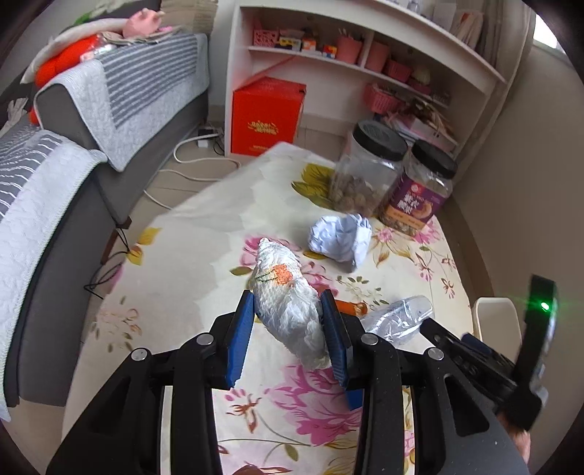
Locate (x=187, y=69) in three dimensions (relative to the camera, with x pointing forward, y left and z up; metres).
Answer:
(0.603, 0.381, 0.651)

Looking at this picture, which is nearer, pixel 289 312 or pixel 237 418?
pixel 289 312

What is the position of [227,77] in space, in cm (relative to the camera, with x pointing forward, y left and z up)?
(61.0, 20.9, 57.2)

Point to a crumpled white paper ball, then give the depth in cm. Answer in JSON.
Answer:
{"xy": [341, 238], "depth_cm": 32.4}

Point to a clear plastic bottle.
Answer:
(396, 318)

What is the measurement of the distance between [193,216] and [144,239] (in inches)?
3.68

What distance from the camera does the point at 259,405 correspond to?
20.7 centimetres

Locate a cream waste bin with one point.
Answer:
[496, 322]

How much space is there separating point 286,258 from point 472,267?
3.252ft

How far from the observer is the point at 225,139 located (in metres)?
0.826

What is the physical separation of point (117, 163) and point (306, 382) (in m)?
0.631

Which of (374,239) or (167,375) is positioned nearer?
(167,375)

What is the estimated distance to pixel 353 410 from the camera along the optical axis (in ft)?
0.700

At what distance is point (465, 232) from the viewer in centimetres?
78.9

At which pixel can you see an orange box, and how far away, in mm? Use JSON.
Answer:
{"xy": [266, 117], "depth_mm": 759}

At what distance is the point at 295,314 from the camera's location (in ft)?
0.336

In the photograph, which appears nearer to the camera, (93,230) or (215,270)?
(215,270)

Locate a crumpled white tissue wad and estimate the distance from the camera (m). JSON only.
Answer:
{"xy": [288, 296], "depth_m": 0.110}

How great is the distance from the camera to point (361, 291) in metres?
0.317

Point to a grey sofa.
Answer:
(55, 205)

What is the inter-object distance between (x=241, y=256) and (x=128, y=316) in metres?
0.187

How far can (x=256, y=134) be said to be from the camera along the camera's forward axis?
32.30 inches

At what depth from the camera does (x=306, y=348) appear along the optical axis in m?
0.097
